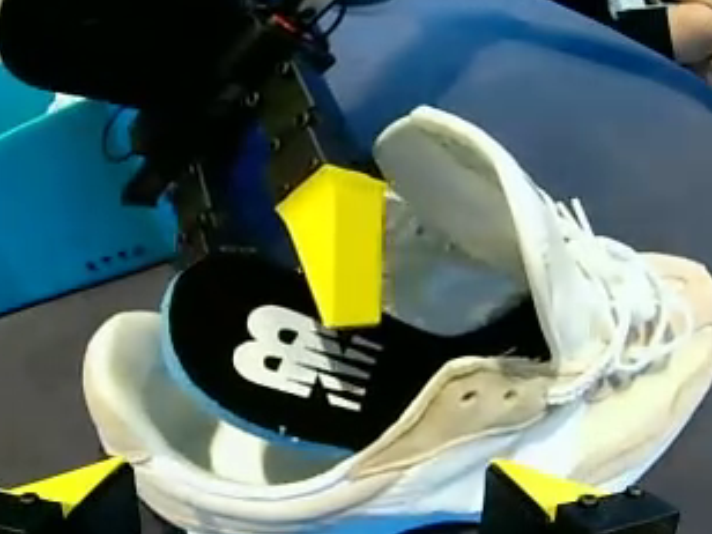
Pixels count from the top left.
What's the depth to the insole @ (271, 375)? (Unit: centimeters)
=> 12 cm
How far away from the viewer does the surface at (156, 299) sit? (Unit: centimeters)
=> 32 cm
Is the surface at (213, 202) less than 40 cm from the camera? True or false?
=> true
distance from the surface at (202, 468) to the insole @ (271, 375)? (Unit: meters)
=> 0.05 m
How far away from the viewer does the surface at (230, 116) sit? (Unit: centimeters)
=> 16 cm
